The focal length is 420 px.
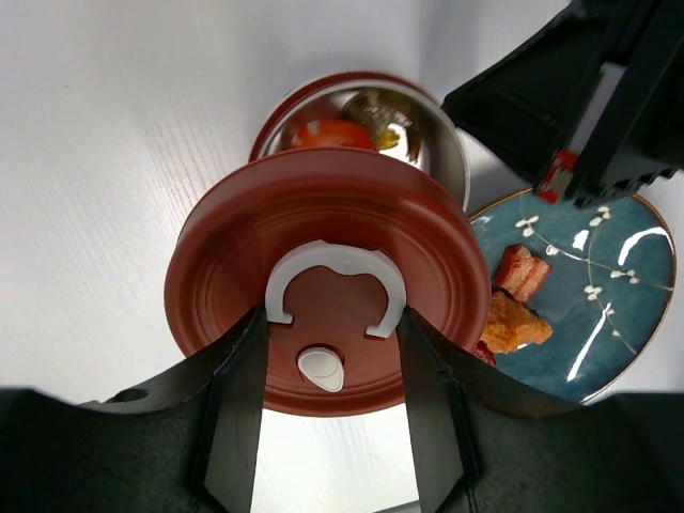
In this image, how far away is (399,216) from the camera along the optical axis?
0.404 ft

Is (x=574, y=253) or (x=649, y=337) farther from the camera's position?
(x=649, y=337)

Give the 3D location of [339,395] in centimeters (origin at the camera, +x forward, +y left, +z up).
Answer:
(17.1, 0.2, -5.6)

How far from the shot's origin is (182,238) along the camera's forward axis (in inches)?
5.01

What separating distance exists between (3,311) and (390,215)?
27.2cm

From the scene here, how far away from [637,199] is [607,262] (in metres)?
0.058

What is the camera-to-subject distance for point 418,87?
0.233 meters

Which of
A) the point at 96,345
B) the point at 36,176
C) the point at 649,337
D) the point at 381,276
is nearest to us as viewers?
the point at 381,276

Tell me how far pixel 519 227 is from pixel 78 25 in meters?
0.273

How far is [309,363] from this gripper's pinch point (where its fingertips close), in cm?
2.2

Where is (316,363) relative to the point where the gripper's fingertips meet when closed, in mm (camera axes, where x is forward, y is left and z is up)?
(3, 8, -19)

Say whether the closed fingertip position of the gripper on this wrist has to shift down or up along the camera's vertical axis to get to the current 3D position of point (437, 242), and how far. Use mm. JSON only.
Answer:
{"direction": "up", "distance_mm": 25}

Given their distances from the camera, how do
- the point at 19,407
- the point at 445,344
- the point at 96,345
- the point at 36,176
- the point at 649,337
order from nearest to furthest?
the point at 19,407 → the point at 445,344 → the point at 36,176 → the point at 96,345 → the point at 649,337

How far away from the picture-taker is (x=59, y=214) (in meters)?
0.239

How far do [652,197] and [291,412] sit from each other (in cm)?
29.4

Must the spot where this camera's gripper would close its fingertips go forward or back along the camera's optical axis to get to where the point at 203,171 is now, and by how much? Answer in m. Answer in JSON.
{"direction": "forward", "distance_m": 0.092}

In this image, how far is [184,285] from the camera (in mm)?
133

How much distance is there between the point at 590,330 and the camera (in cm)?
33.1

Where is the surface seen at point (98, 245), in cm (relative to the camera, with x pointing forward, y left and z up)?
(25.1, 14.9, 0.9)

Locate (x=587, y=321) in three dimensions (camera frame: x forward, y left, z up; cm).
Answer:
(32.7, -19.3, -4.8)

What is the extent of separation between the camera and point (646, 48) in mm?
117

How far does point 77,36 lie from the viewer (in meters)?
0.202

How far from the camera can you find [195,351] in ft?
0.382

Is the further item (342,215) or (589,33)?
(589,33)

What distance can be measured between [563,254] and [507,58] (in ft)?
0.563

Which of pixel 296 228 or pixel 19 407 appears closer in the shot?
pixel 19 407

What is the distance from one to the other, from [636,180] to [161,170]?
0.229 metres
